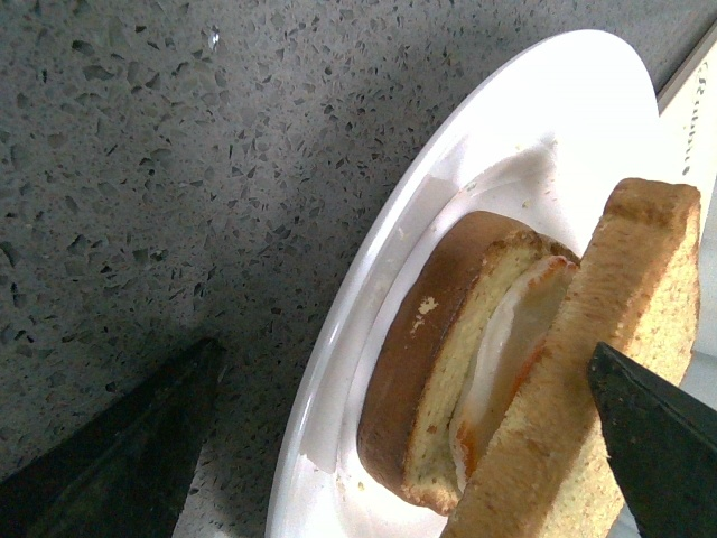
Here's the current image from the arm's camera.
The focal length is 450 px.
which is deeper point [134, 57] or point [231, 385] Point [231, 385].
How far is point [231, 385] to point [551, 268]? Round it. 10 cm.
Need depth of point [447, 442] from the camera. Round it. 14 cm.
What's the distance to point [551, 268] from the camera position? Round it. 14 cm.
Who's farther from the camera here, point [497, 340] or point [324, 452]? Point [497, 340].
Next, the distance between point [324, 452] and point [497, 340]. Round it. 6 cm.
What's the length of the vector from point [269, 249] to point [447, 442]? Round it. 9 cm.
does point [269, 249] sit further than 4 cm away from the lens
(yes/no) Yes.
